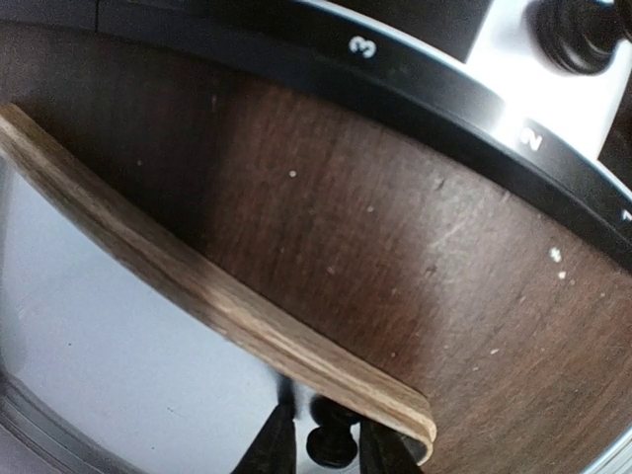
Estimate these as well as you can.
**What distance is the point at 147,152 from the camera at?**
About 6.6 cm.

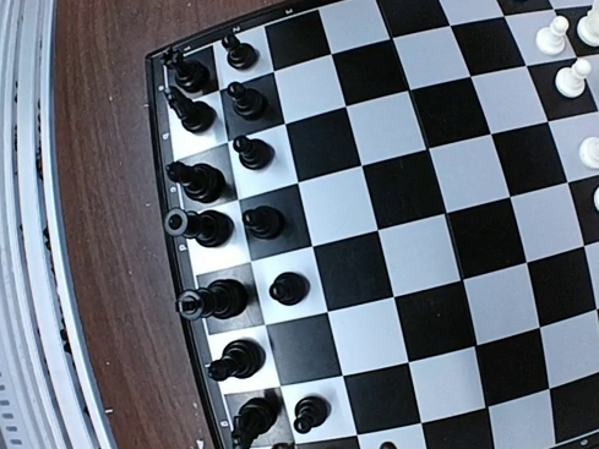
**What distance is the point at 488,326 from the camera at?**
About 17.2 cm.

